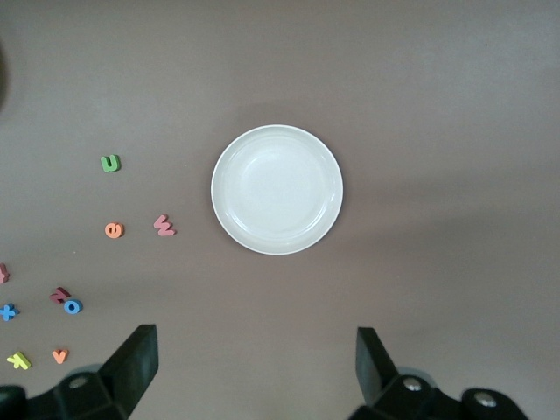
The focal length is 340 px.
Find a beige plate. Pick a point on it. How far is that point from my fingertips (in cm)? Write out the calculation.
Where the fingertips would meet: pixel (259, 334), depth: about 16.4 cm
Beige plate: pixel (276, 189), depth: about 53.1 cm
Ahead = object depth - fingertip depth = 53.1 - 16.4 = 36.7 cm
Right of the fingertips: about 0.3 cm
Down from the fingertips: about -9.4 cm
Straight-line distance = sqrt(ahead^2 + right^2 + down^2) = sqrt(36.7^2 + 0.3^2 + (-9.4)^2) = 37.9 cm
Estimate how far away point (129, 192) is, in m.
0.54
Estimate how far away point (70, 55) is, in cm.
49.3
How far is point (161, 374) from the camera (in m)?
0.61
